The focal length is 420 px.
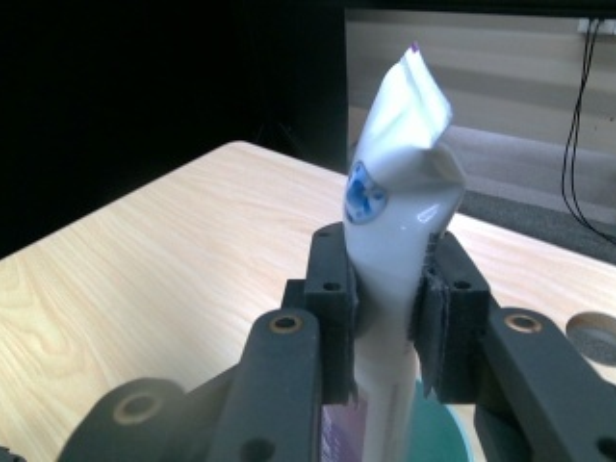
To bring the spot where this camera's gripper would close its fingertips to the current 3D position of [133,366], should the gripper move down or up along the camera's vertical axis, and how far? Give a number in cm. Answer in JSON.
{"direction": "down", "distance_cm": 10.5}

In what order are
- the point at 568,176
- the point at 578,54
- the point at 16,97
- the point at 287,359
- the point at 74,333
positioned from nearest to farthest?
1. the point at 287,359
2. the point at 74,333
3. the point at 16,97
4. the point at 578,54
5. the point at 568,176

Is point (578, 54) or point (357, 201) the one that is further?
point (578, 54)

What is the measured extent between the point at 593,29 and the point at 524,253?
109.0cm

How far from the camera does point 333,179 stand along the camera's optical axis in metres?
0.545

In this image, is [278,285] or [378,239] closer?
[378,239]

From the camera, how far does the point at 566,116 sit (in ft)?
4.162

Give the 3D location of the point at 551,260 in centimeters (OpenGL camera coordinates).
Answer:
(22.5, -2.8, -36.8)

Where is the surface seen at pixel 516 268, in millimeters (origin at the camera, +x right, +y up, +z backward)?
(191, -34, -367)

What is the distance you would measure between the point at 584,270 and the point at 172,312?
375 mm

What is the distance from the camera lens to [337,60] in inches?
54.15

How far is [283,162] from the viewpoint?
0.606 meters

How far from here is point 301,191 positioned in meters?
0.535

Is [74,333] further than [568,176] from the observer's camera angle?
No

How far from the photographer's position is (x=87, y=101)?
0.977 metres

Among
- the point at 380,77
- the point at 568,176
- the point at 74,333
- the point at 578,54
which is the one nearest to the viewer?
the point at 74,333

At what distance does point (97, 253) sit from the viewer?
0.497 m

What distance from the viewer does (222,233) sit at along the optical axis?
488 millimetres

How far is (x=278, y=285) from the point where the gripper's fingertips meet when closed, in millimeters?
300

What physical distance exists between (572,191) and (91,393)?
154.0 cm

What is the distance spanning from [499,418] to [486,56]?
59.48 inches

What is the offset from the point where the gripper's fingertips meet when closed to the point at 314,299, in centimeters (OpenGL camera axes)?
(-1.7, -0.6, 3.4)

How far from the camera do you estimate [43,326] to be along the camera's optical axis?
41.5cm

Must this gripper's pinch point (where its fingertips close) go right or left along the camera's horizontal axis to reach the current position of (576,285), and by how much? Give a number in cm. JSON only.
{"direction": "right", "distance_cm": 21.2}

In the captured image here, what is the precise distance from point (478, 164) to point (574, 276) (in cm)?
136.7

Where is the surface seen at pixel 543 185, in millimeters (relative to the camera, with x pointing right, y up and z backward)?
(866, 166, -1465)

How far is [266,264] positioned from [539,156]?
134.1cm
